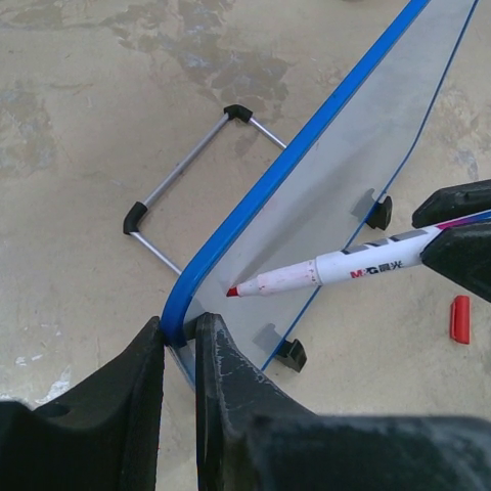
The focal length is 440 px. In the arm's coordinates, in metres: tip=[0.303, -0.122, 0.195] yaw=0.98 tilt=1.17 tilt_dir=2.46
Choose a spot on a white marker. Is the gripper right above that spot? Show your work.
White marker: pixel (344, 268)
Spot straight below the gripper: (187, 321)
Gap right in the picture ≈ 0.042 m
Gap up in the picture ≈ 0.013 m
Picture right, in the arm's axes = (cos(yaw), sin(yaw)) = (cos(0.98), sin(0.98)) = (0.557, 0.830)
Picture up, in the arm's axes = (-sin(yaw), cos(yaw)) = (-0.830, 0.557)
Move = gap right × picture right + gap up × picture up = 0.042 × (0.557, 0.830) + 0.013 × (-0.830, 0.557) = (0.013, 0.042) m
New position = tip + move = (0.303, -0.122) + (0.013, 0.042) = (0.316, -0.080) m
Distance to move = √(0.013² + 0.042²) = 0.044 m
Lined up (within 0.02 m)? 0.044 ≥ 0.02, so no
